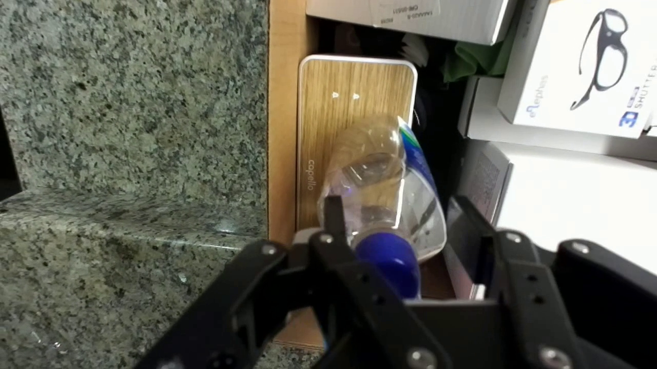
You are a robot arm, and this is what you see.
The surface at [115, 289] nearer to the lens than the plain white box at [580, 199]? no
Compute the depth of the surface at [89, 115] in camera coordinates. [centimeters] approximately 51.9 cm
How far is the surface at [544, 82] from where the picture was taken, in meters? approximately 0.241 m
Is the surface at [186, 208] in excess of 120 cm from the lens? no
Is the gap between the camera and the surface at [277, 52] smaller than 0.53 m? yes
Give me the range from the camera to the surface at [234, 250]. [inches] approximately 17.3 in
